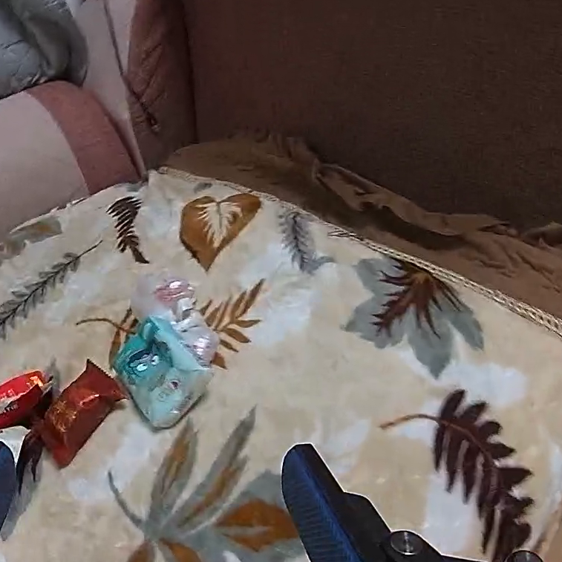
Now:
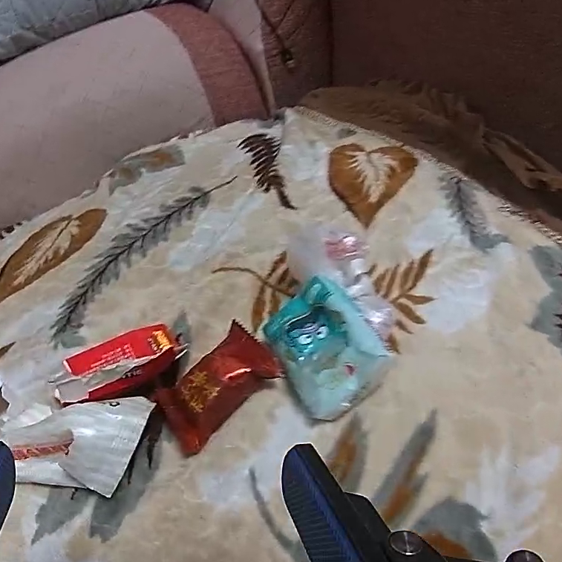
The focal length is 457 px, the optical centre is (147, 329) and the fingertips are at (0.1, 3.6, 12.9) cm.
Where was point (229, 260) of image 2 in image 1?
[89, 313]
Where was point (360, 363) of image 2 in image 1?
[182, 379]
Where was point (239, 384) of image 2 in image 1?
[92, 407]
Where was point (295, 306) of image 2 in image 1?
[135, 343]
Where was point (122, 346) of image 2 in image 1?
[6, 390]
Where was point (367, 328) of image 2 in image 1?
[187, 351]
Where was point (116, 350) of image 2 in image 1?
[2, 393]
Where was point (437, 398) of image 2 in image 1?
[257, 397]
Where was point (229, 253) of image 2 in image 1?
[89, 307]
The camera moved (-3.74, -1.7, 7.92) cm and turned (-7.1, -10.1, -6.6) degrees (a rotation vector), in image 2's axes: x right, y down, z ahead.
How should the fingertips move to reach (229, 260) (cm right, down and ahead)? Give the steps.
Match in image 1: (89, 313)
Lens distortion: small
Corrected for the turn = (89, 313) rotated by (7.1, 10.1, 6.6) degrees = (175, 254)
Parallax in x = 175 - 229 = -54 px
Pixels from centre = 175 - 147 = 28 px
Depth = (focal length * move right - pixels from centre * move ahead) / parallax = (457 * (-3.74) - 28 * 7.92) / (-54) = (-1709.18 - 221.76) / (-54) = -1930.94 / (-54) = 35.8 cm
Right of the camera = (x - centre x) * depth / focal length = (229 - 147) * 35.8 / 457 = 6.4 cm
Down from the camera = (y - centre y) * depth / focal length = (260 - 329) * 35.8 / 457 = -5.4 cm
Offset = (right, down, depth) - fingertips = (6.4, -5.4, 35.8) - (0.1, 3.6, 12.9) = (6.3, -9.0, 22.9) cm
Between the fingers? no
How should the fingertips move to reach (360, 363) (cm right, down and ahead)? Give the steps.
Match in image 1: (182, 379)
Lens distortion: too large to triangulate
Estimated depth ≈ 22.4 cm
Right of the camera ≈ 11.3 cm
Down from the camera ≈ 1.8 cm
Offset = (right, down, depth) - fingertips = (11.3, 1.8, 22.4) - (0.1, 3.6, 12.9) = (11.2, -1.8, 9.5) cm
Between the fingers? no
